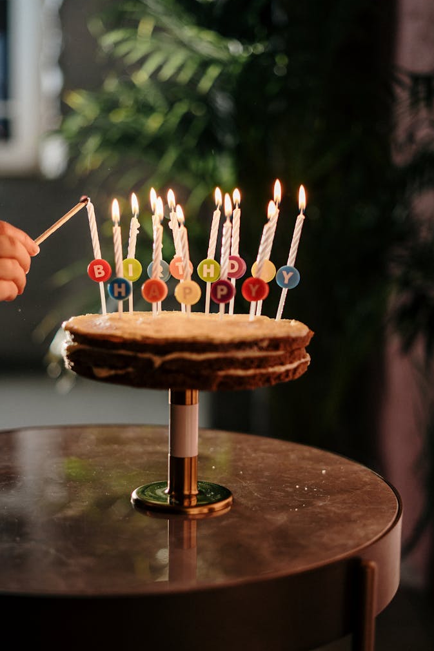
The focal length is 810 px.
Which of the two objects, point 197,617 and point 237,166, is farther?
point 237,166

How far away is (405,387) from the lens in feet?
7.87

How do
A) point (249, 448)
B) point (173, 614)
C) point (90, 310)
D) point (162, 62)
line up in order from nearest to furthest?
point (173, 614) < point (249, 448) < point (90, 310) < point (162, 62)

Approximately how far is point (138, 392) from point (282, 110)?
2911mm

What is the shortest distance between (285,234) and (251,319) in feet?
3.54

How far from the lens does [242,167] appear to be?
2.11 meters

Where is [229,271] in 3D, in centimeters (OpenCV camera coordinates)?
(2, -7, 107)

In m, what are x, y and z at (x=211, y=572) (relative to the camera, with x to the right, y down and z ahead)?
(0.00, 0.24, 0.77)

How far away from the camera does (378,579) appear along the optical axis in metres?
0.86

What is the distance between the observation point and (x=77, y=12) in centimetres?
496

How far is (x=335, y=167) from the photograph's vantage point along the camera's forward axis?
2.46 m

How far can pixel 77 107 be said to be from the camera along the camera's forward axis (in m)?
2.37

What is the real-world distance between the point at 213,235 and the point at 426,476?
1.36 m

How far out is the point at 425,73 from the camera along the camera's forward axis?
7.21ft

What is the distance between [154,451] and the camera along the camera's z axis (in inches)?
48.5

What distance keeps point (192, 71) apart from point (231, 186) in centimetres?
34

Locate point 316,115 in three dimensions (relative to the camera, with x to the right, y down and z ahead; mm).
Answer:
(265, -559, 2168)

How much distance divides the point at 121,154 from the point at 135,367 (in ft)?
4.94

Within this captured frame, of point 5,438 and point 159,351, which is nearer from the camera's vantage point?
point 159,351

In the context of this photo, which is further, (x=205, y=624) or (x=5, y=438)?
(x=5, y=438)

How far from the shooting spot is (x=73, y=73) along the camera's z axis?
502 centimetres

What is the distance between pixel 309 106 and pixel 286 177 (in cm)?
19

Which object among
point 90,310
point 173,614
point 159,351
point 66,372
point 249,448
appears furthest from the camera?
point 66,372
